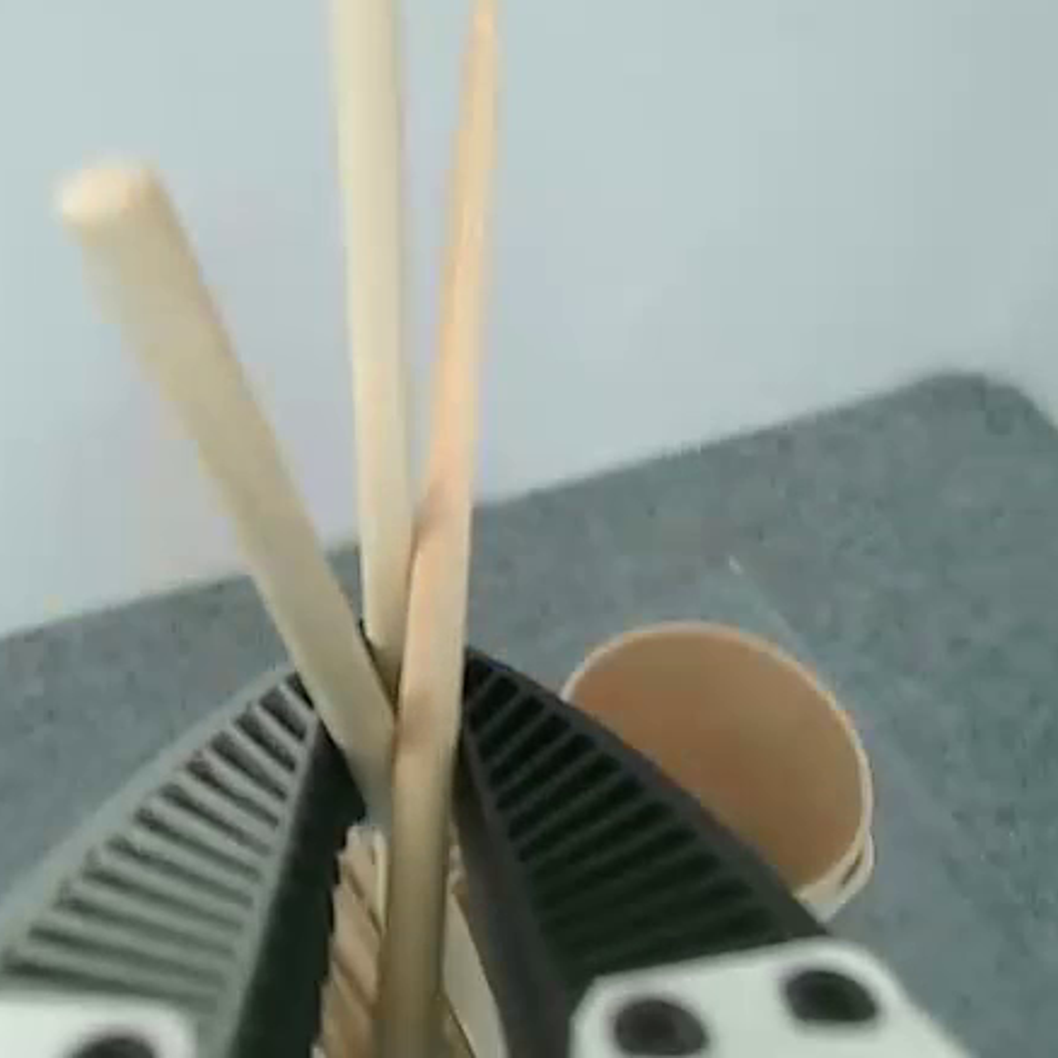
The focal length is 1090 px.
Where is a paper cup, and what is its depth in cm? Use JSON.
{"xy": [733, 733], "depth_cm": 30.3}
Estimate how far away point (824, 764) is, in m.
0.28
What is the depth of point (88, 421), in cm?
45.1
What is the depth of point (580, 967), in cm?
8.1
